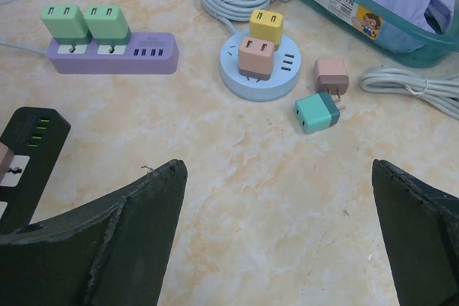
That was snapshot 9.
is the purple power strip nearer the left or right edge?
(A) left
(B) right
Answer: A
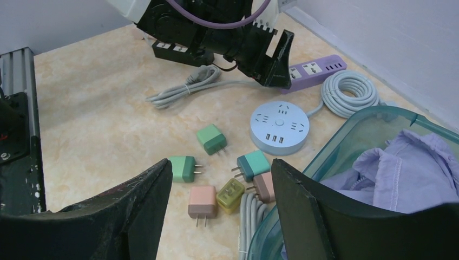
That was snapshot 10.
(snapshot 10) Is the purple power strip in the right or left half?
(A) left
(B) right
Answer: B
